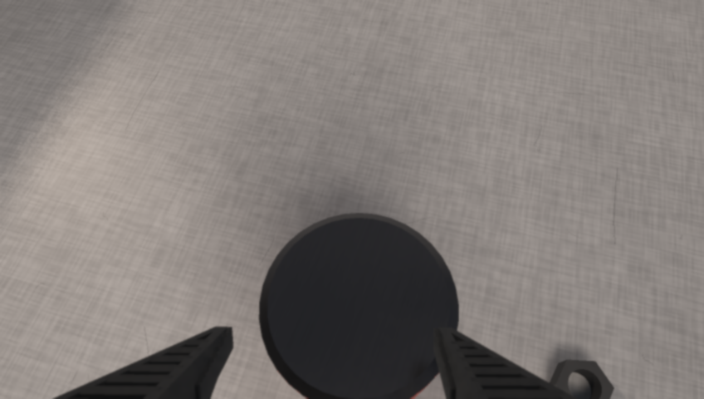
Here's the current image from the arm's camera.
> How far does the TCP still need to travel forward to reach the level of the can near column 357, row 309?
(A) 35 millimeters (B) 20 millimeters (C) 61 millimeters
(A)
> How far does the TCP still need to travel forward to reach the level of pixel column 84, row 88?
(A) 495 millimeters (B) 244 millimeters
(B)
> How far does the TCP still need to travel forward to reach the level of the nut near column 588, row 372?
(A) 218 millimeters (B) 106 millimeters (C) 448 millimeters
(B)
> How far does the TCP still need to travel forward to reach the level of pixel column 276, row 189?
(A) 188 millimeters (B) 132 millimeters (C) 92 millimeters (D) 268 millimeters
(A)
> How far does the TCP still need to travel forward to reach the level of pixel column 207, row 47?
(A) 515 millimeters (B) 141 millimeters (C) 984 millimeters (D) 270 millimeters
(D)
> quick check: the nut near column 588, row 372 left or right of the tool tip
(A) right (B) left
(A)
